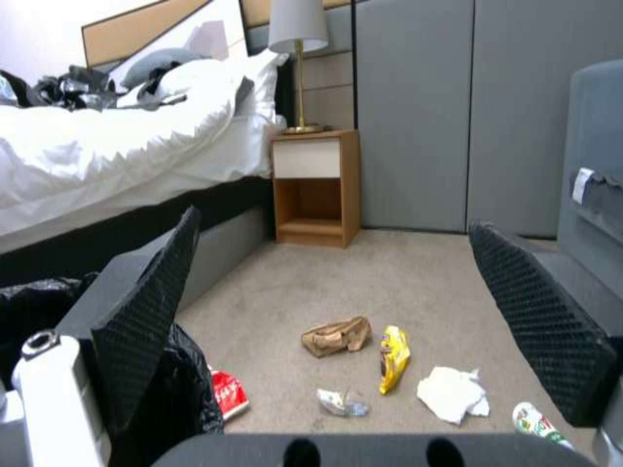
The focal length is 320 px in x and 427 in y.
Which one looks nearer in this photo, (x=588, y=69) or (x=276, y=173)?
(x=588, y=69)

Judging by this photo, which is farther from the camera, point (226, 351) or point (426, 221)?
point (426, 221)

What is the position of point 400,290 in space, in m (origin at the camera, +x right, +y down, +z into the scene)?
(0.321, 0.149, 1.165)

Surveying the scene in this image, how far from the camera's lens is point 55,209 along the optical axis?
2.455ft

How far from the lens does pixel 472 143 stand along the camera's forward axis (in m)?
1.532

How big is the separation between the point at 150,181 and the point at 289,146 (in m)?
0.724

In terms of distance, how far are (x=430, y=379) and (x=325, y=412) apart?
25.6cm

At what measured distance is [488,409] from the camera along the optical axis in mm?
671

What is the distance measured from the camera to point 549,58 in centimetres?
134.7

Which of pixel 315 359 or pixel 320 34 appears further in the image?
pixel 320 34

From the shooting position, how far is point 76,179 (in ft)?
2.545

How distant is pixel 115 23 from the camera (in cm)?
207.8

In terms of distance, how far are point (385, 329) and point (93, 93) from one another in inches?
67.84

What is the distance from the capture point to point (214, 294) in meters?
1.242

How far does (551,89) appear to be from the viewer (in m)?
1.368

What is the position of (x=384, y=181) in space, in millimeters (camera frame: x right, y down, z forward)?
(394, -221, 1736)

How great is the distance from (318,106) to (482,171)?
88.0 centimetres

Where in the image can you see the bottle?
[535, 422]

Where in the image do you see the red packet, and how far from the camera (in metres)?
[228, 394], 0.709 metres
